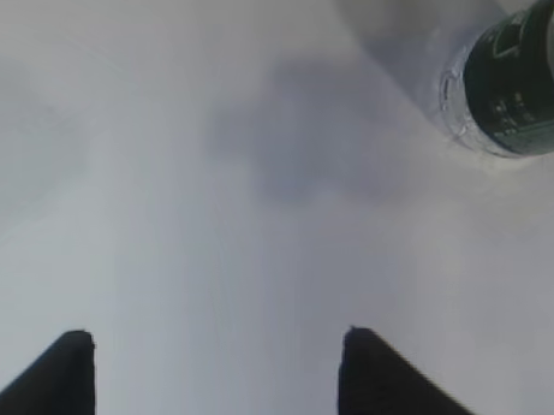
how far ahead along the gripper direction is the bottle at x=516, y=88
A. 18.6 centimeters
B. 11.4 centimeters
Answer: B.
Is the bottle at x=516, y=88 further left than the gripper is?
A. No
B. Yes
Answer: A.
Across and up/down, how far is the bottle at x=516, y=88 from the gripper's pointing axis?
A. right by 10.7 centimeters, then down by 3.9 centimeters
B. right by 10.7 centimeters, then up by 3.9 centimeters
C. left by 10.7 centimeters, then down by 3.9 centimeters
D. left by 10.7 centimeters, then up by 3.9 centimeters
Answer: B.
